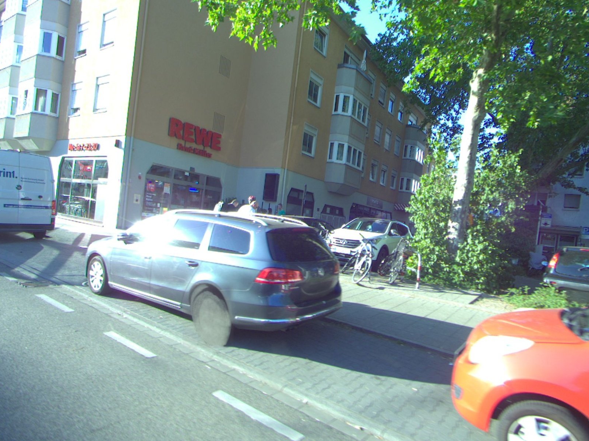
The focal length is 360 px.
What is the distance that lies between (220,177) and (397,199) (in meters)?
18.0

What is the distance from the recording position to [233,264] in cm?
426

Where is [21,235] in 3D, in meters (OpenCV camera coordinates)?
(-9.17, 0.51, 12.53)

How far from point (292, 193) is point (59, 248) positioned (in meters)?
11.7

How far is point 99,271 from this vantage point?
19.4 ft

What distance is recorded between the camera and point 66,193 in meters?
19.0

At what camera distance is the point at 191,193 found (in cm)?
2217

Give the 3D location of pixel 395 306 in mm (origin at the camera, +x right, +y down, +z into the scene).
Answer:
(1866, 1525, 6607)

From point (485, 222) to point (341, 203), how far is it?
12947 mm

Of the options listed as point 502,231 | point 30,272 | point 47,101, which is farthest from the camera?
point 47,101

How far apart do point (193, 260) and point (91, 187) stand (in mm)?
14358

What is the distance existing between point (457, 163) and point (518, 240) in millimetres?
11393

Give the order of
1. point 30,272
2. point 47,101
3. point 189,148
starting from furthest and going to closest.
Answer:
point 47,101 > point 189,148 > point 30,272

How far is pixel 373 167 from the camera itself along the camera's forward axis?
1097 inches

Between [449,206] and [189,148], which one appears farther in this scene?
[189,148]

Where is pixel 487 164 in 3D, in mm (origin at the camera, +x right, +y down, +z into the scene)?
(5654, -1584, 10521)

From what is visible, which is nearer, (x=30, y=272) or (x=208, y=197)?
(x=30, y=272)

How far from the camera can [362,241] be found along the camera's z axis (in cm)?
1044

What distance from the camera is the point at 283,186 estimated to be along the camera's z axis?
18.7 m

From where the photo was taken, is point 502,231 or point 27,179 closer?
point 27,179

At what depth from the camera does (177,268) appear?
15.4 ft

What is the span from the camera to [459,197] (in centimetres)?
923

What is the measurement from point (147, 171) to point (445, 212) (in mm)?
12333
